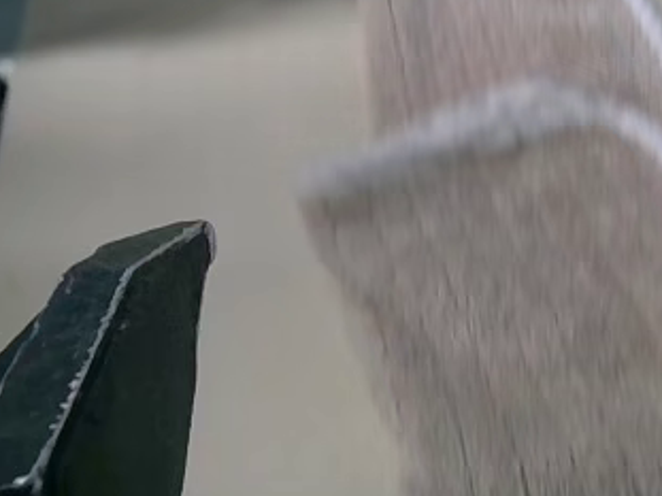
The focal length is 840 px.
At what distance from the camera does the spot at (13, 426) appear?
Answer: About 6.4 centimetres.
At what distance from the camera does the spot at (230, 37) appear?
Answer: About 32.7 centimetres.
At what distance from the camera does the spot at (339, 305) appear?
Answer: About 25.8 centimetres.
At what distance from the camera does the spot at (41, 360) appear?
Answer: About 6.9 centimetres.
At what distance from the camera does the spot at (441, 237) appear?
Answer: About 26.7 centimetres.
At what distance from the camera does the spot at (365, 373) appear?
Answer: About 24.5 centimetres.
